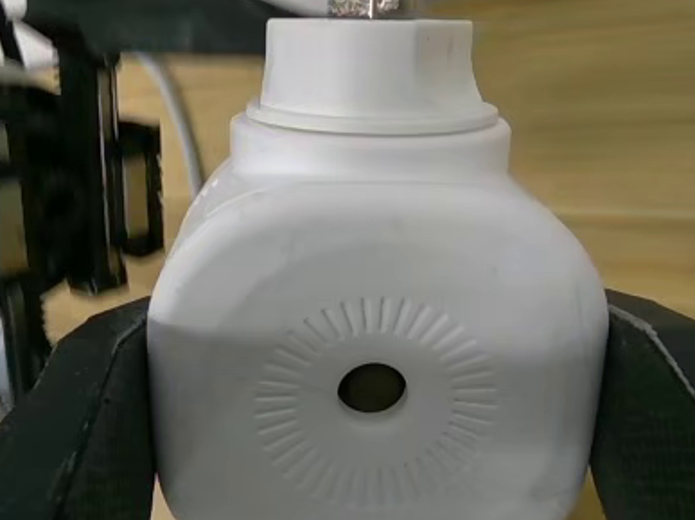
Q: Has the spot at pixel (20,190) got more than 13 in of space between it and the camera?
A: No
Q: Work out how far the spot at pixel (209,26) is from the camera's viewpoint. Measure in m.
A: 0.119
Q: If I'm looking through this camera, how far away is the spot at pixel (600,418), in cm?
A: 9.3
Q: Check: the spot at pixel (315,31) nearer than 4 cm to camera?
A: No
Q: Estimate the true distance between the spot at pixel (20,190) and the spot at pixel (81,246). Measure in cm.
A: 2.5
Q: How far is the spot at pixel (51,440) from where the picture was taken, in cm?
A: 6.4
